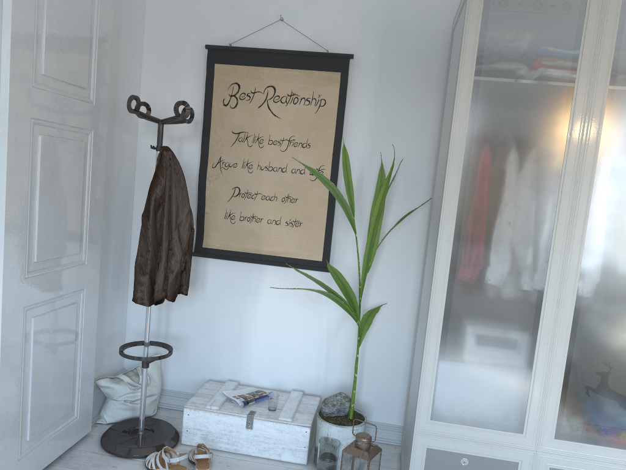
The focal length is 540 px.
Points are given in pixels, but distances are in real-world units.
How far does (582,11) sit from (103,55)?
170 inches

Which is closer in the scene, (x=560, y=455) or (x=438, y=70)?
(x=560, y=455)

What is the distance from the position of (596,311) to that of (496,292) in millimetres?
788

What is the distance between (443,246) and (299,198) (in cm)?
101

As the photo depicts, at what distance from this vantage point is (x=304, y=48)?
2.84m

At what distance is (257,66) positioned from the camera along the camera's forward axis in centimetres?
284

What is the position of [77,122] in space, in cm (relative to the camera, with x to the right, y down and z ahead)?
(-100, -52, 229)

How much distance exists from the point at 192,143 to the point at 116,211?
0.55 meters

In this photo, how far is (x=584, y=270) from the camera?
13.3 feet

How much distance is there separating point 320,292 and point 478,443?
0.89 m

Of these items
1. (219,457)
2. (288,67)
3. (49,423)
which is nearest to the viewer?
(49,423)

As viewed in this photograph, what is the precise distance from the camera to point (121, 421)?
9.14ft

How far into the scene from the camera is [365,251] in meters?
2.50

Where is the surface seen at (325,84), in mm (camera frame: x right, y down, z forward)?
(65, -832, 2809)

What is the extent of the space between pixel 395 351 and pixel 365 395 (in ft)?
0.97

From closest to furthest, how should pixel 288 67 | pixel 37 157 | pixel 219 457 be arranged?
1. pixel 37 157
2. pixel 219 457
3. pixel 288 67

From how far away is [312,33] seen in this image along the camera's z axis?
2.82 m

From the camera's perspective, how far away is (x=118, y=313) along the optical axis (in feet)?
9.93

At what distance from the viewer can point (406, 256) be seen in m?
2.87

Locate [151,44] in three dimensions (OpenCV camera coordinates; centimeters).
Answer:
(-88, -109, 295)

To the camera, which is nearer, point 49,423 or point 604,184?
point 49,423

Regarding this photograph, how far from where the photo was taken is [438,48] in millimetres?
2740

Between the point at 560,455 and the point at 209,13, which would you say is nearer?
the point at 560,455
